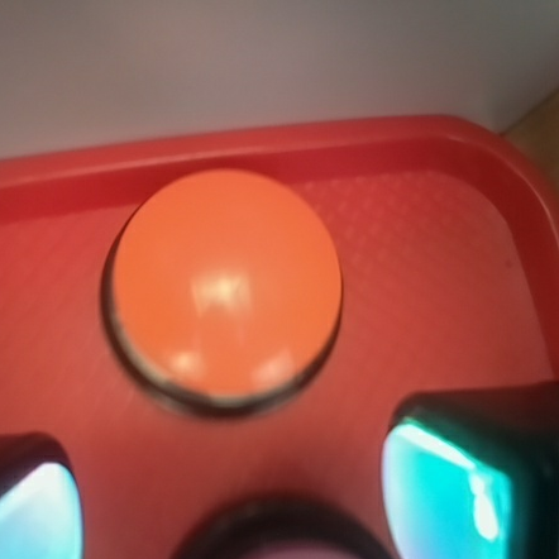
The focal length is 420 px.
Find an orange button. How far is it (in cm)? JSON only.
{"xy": [224, 277], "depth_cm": 12.8}
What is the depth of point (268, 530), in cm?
12.7
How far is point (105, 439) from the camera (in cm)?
14.9
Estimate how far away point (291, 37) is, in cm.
12.5
